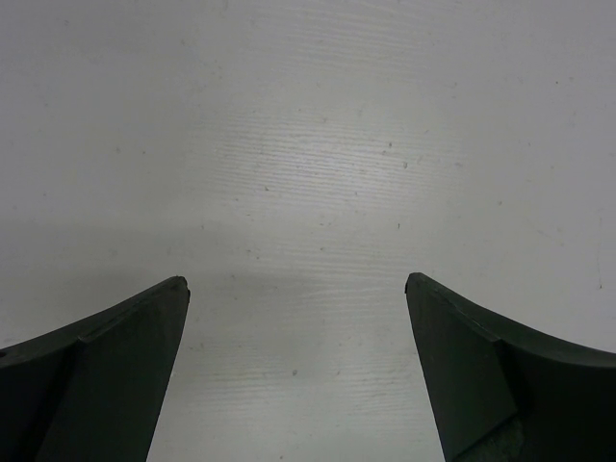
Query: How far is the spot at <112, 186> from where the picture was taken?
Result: Its depth is about 9.3in.
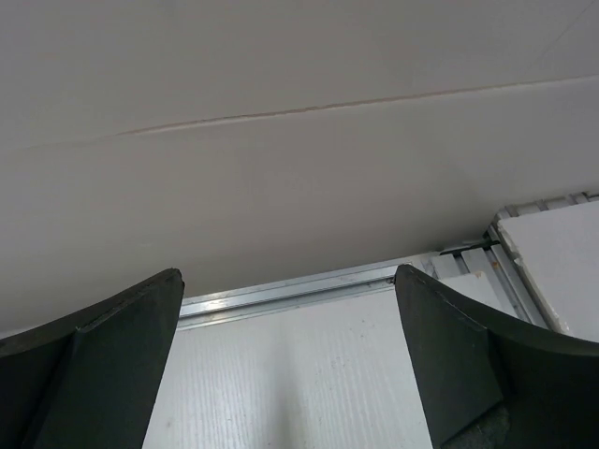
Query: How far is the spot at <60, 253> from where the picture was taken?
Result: Its depth is about 11.3in.
